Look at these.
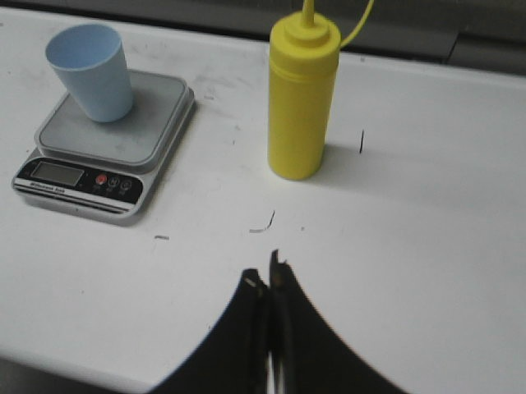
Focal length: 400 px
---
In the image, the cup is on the left.
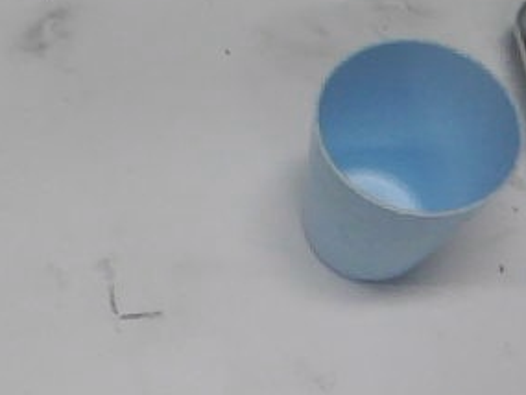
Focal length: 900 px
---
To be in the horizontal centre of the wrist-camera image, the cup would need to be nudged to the left.
